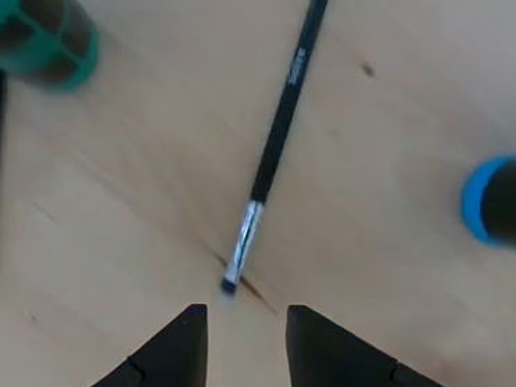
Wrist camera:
Input: Pushing the silver ferrule over toward the teal white-capped bottle near (28, 28): left or right, camera view?
Output: left
Input: Listing the teal white-capped bottle near (28, 28) and the silver ferrule by position from left to right, someone accidentally reversed the order. Which ended up last, the teal white-capped bottle near (28, 28) or the silver ferrule?
Output: the teal white-capped bottle
Input: If a horizontal line sweeps up the photo from its bottom edge, which would it touch first, the teal white-capped bottle near (28, 28) or the silver ferrule?
Output: the silver ferrule
